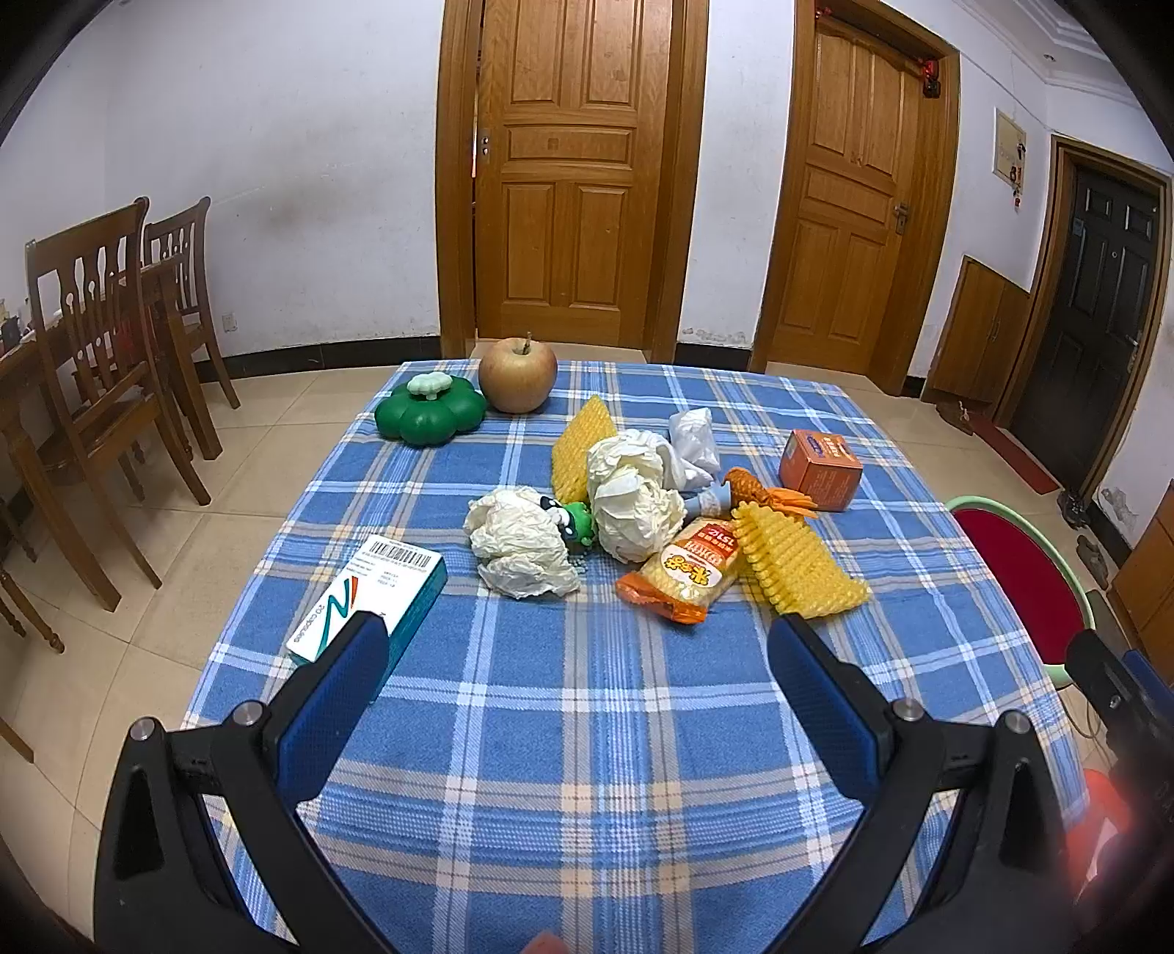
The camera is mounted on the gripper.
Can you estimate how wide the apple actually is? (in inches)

2.5

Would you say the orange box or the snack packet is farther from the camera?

orange box

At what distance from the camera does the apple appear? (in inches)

14.4

